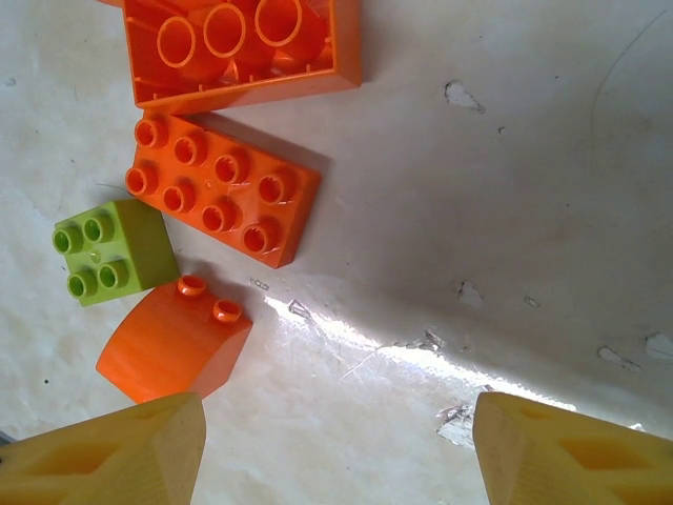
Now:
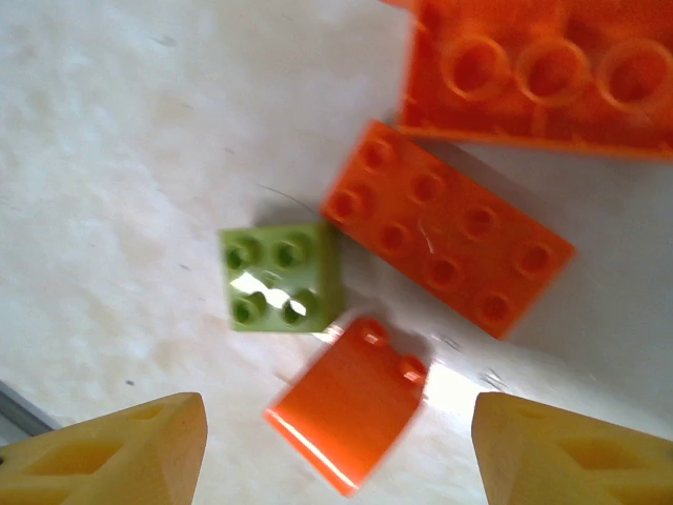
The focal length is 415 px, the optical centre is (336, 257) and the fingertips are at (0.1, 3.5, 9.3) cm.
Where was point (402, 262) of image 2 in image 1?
[185, 217]
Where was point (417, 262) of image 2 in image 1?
[194, 214]
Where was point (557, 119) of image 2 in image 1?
[241, 67]
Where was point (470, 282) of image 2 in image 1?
[231, 221]
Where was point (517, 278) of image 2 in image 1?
[265, 209]
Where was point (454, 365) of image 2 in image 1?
[268, 304]
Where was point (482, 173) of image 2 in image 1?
[244, 132]
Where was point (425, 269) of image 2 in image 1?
[200, 219]
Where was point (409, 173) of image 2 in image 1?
[173, 141]
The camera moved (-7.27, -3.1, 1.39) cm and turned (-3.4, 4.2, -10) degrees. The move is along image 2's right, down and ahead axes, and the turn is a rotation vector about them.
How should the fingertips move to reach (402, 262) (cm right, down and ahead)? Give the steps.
Match in image 1: (185, 217)
Lens distortion: small
Corrected for the turn = (185, 217) rotated by (3.4, -4.2, 10) degrees = (160, 161)
Shift in x = 160 - 402 = -242 px
Pixels from centre = 160 - 336 = -176 px
Depth = (focal length · move right - pixels from centre · move ahead) / shift = (415 · (-7.27) - (-176) · 1.39) / (-242) = (-3017.05 - (-244.64)) / (-242) = -2772.41 / (-242) = 11.5 cm
Right of the camera = (x - centre x) · depth / focal length = (402 - 336) · 11.5 / 415 = 1.8 cm
Down from the camera = (y - centre y) · depth / focal length = (262 - 257) · 11.5 / 415 = 0.1 cm
From the fingertips = (right, down, depth) - fingertips = (1.8, 0.1, 11.5) - (0.1, 3.5, 9.3) = (1.7, -3.4, 2.2) cm
Between the fingers? no
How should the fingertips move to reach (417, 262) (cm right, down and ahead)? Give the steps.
Match in image 1: (194, 214)
Lens distortion: small
Corrected for the turn = (194, 214) rotated by (3.4, -4.2, 10) degrees = (170, 160)
Shift in x = 170 - 417 = -247 px
Pixels from centre = 170 - 336 = -166 px
Depth = (focal length · move right - pixels from centre · move ahead) / shift = (415 · (-7.27) - (-166) · 1.39) / (-247) = (-3017.05 - (-230.74)) / (-247) = -2786.31 / (-247) = 11.3 cm
Right of the camera = (x - centre x) · depth / focal length = (417 - 336) · 11.3 / 415 = 2.2 cm
Down from the camera = (y - centre y) · depth / focal length = (262 - 257) · 11.3 / 415 = 0.1 cm
From the fingertips = (right, down, depth) - fingertips = (2.2, 0.1, 11.3) - (0.1, 3.5, 9.3) = (2.1, -3.4, 2.0) cm
Between the fingers? no
